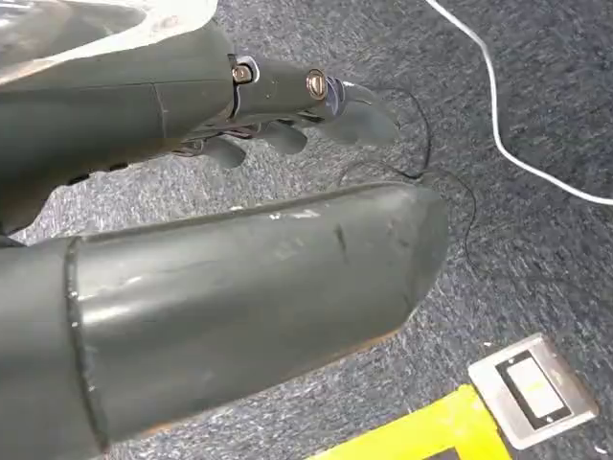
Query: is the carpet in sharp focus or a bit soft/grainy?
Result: a bit soft and grainy
Query: Tell me which of the spot at (495, 120) and the spot at (267, 166) sits nearer to the lens.
Result: spot at (495, 120)
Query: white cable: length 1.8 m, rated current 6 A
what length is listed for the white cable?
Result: The white cable's listed length is 1.8 m.
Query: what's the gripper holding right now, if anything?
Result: nothing, it's empty
Query: Is the floor socket plate near (532, 388) more distant from the camera than 26 cm? (Y/N)
Result: Y
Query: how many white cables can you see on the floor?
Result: There's one white cable.
